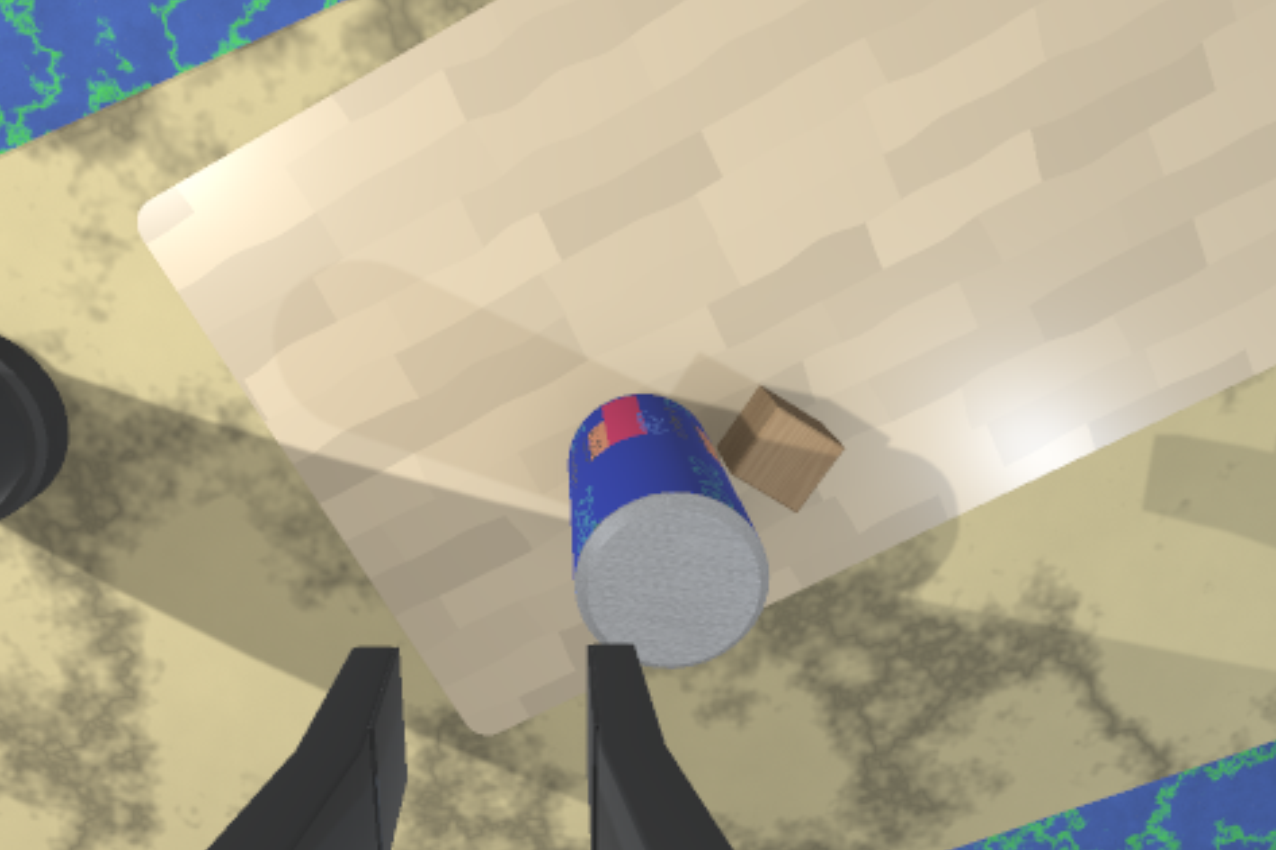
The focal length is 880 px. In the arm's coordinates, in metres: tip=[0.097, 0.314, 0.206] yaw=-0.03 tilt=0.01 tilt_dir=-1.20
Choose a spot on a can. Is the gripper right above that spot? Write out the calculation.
Can: pixel (659, 535)
Going straight down, the gripper lands at: (532, 329)
Error right in the picture ≈ 0.043 m
Error up in the picture ≈ -0.042 m
Picture right, in the arm's axes = (cos(yaw), sin(yaw)) = (cos(-0.03), sin(-0.03)) = (1.000, -0.030)
Picture up, in the arm's axes = (-sin(yaw), cos(yaw)) = (0.030, 1.000)
Move = error right * picture right + error up * picture up = 0.043 * (1.000, -0.030) + (-0.042) * (0.030, 1.000) = (0.042, -0.043) m
Goal = tip + move = (0.097, 0.314) + (0.042, -0.043) = (0.139, 0.271) m
Length of the move = sqrt(0.042^2 + (-0.043)^2) = 0.060 m
Lined up (within 0.02 m)? 0.060 >= 0.02, so no
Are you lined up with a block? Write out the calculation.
Block: pixel (778, 449)
Going straight down, the gripper lands at: (532, 329)
Error right in the picture ≈ 0.103 m
Error up in the picture ≈ -0.044 m
Picture right, in the arm's axes = (cos(yaw), sin(yaw)) = (cos(-0.03), sin(-0.03)) = (1.000, -0.030)
Picture up, in the arm's axes = (-sin(yaw), cos(yaw)) = (0.030, 1.000)
Move = error right * picture right + error up * picture up = 0.103 * (1.000, -0.030) + (-0.044) * (0.030, 1.000) = (0.102, -0.047) m
Goal = tip + move = (0.097, 0.314) + (0.102, -0.047) = (0.199, 0.267) m
Length of the move = sqrt(0.102^2 + (-0.047)^2) = 0.112 m
Lined up (within 0.02 m)? 0.112 >= 0.02, so no
